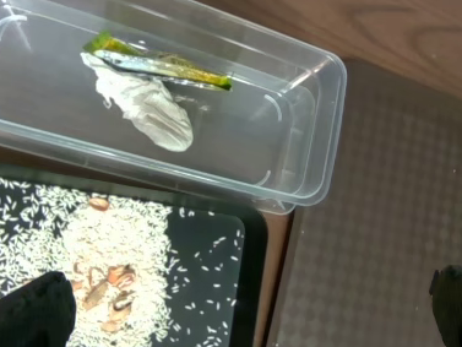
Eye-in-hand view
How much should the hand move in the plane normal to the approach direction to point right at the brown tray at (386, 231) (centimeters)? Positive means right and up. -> [15.2, -20.1]
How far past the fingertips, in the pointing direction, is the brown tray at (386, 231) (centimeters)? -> 28.5
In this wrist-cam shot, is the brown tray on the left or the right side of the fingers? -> right
